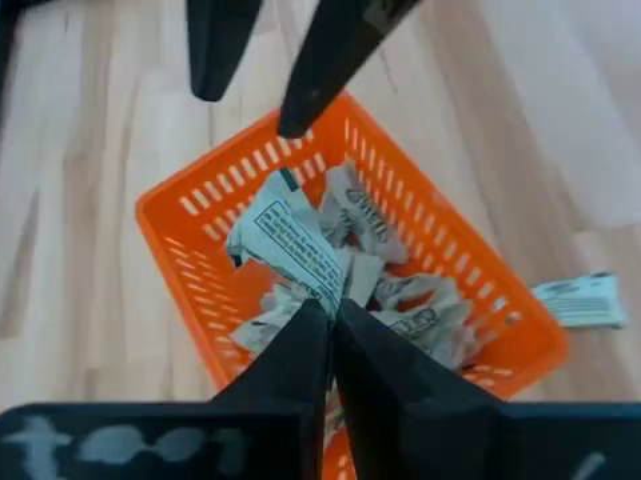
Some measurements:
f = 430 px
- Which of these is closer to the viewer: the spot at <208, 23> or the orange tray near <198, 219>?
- The spot at <208, 23> is the nearer one.
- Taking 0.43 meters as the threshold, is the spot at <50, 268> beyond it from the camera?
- no
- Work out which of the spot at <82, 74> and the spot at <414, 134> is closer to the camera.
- Should be the spot at <414, 134>.
